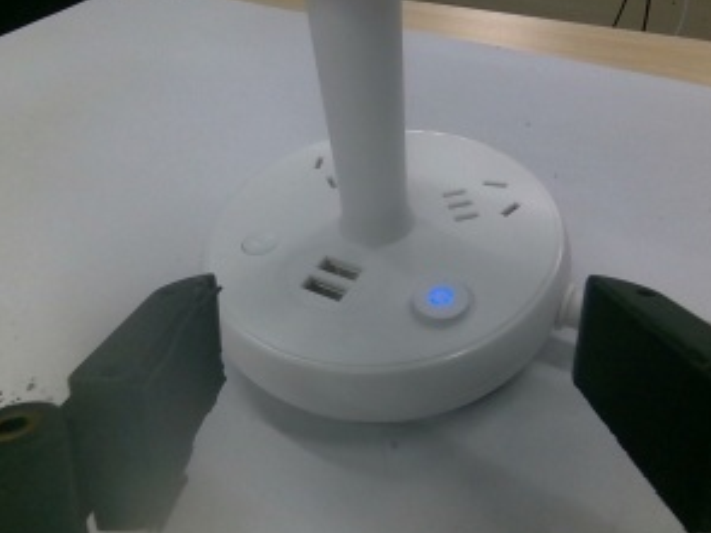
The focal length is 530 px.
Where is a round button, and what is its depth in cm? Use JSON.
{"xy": [442, 300], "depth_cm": 13.9}
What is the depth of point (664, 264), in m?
0.18
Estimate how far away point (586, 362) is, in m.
0.09
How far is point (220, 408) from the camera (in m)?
0.16
